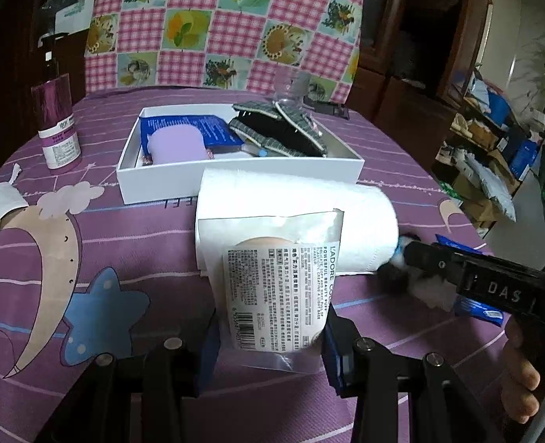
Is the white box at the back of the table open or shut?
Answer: Open at the top
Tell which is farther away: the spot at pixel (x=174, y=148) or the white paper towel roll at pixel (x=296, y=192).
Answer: spot at pixel (x=174, y=148)
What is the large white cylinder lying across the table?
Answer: It looks like a roll of white paper towel.
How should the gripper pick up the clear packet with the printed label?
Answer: Pinch it gently by an edge.
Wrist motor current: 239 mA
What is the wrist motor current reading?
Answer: 239 mA
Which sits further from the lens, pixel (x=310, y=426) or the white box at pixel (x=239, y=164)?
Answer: white box at pixel (x=239, y=164)
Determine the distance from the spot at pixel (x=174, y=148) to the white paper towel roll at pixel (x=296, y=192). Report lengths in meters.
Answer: 0.145
